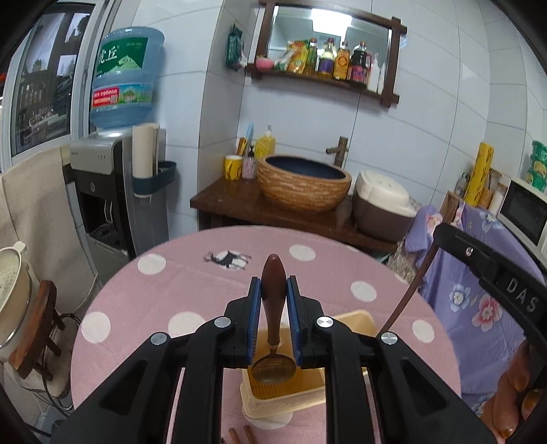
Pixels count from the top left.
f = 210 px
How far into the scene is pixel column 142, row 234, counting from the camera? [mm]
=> Looking through the camera, pixel column 142, row 234 is about 712 mm away.
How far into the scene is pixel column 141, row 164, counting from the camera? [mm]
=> Looking through the camera, pixel column 141, row 164 is about 530 mm away.
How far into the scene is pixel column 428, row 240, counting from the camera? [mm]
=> Looking through the camera, pixel column 428, row 240 is about 615 mm away.
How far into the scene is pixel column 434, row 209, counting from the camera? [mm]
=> Looking through the camera, pixel column 434, row 209 is about 692 mm away.
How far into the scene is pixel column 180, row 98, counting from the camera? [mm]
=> Looking through the camera, pixel column 180, row 98 is about 612 mm away.
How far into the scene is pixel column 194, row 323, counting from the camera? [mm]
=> Looking through the camera, pixel column 194, row 323 is about 318 mm away.
